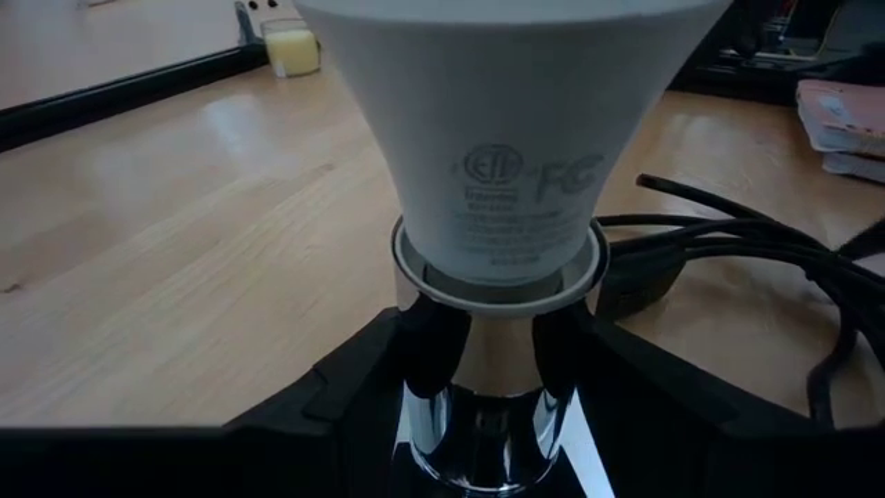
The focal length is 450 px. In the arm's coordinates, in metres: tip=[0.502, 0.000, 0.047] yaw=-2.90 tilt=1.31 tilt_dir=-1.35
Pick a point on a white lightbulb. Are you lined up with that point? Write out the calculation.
White lightbulb: pixel (512, 125)
Going straight down, the gripper lands at: (471, 443)
Error right in the picture ≈ -0.005 m, after correcting for the viewing angle (in raw pixels, the point is right of the landing spot)
Error up in the picture ≈ -0.029 m, after correcting for the viewing angle (in raw pixels, the point is above the landing spot)
Picture right, in the arm's axes = (cos(yaw), sin(yaw)) = (cos(-2.90), sin(-2.90)) = (-0.971, -0.239)
Picture up, in the arm's axes = (-sin(yaw), cos(yaw)) = (0.239, -0.971)
Move = error right × picture right + error up × picture up = -0.005 × (-0.971, -0.239) + (-0.029) × (0.239, -0.971) = (-0.002, 0.029) m
Goal = tip + move = (0.502, 0.000) + (-0.002, 0.029) = (0.500, 0.029) m
Distance to move = √((-0.002)² + 0.029²) = 0.029 m
Lined up (within 0.02 m)? 0.029 ≥ 0.02, so no
